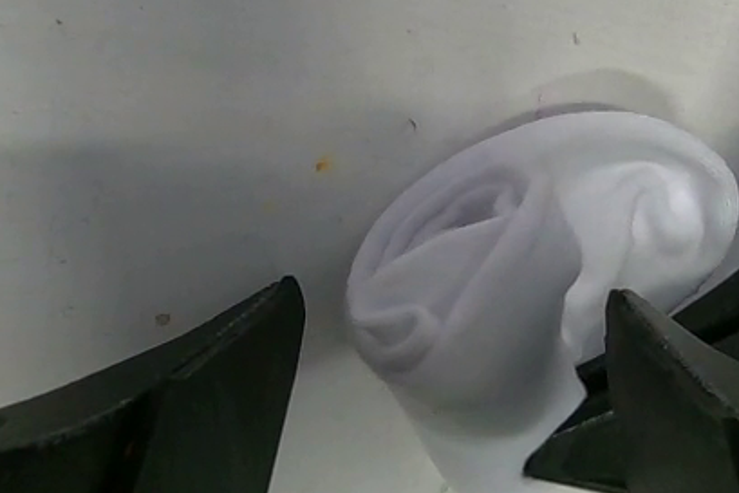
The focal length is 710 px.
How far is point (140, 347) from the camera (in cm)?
13.7
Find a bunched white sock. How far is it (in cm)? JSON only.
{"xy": [517, 302], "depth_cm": 16.0}
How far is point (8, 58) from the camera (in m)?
0.109
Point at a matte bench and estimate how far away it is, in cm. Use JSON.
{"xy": [172, 51], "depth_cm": 12.2}
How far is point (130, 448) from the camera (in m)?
0.079
